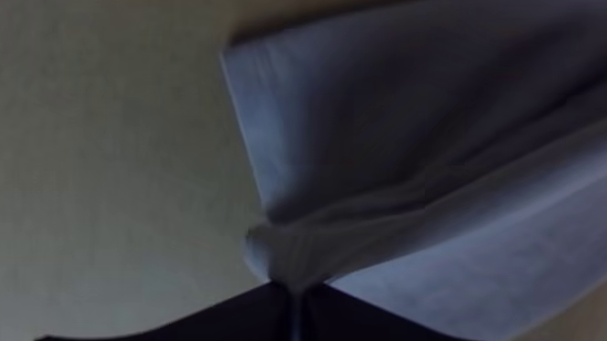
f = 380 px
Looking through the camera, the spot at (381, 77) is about 15.9 cm away.
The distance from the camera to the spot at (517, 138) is 16.4 cm.
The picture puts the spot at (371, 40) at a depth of 15.7 cm.
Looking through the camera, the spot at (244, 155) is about 16.7 cm away.
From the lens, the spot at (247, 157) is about 16.8 cm away.
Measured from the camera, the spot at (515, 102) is 16.4 cm away.
